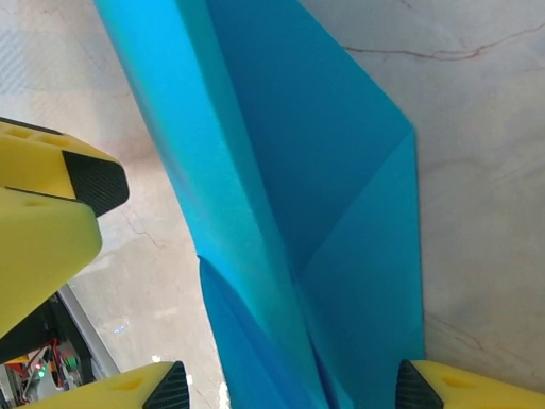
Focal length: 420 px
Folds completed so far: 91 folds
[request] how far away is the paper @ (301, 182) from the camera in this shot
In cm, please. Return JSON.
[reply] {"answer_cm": 9.7}
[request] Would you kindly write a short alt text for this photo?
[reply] A folded blue sheet on a marbled surface with yellow gripper fingers around it.
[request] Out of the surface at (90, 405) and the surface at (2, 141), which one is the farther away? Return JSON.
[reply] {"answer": "surface at (2, 141)"}
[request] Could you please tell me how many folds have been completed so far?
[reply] 91 folds
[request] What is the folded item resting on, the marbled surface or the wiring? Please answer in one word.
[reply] Surface
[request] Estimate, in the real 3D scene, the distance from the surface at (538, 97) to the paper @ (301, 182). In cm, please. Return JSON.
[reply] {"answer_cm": 4.9}
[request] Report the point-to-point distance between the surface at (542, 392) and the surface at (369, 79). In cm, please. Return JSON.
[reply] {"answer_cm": 6.8}
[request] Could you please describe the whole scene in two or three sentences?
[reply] A folded sheet of bright blue material, which looks like paper, lies on a pale, shiny marbled surface. Yellow gripper parts with black ridged tips reach in from the left and bottom edges. Some wiring and small lights can be seen in the lower left corner.
